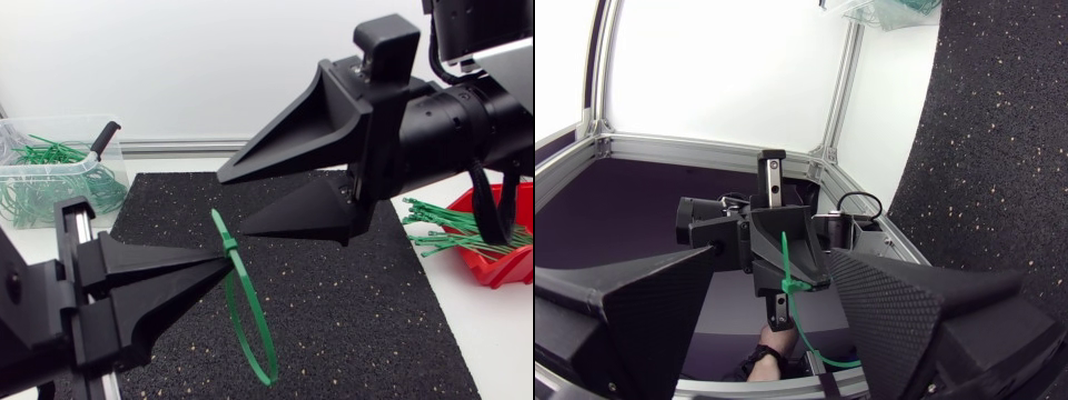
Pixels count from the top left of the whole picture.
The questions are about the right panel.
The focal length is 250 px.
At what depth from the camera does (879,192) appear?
22.29 inches

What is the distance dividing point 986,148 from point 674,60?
0.774 meters

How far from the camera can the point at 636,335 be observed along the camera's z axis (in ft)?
0.172

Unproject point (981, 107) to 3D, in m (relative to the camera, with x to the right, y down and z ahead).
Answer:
(0.276, -0.132, 0.290)

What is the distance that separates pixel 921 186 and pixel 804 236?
318 millimetres

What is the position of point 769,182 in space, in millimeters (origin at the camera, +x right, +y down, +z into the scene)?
(-25, -14, 201)

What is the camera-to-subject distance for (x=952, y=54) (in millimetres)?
330

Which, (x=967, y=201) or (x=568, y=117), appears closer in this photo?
(x=967, y=201)

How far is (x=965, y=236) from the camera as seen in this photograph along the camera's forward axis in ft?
1.050

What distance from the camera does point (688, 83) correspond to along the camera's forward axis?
630mm

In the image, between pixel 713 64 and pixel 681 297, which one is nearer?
pixel 681 297

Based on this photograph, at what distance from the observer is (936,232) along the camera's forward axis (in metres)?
0.378

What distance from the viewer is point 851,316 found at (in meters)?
0.097

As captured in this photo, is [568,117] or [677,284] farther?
[568,117]

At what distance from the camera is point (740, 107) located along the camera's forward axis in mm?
708

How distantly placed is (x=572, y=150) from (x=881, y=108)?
79.6cm

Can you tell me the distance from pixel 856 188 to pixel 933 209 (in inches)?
10.47
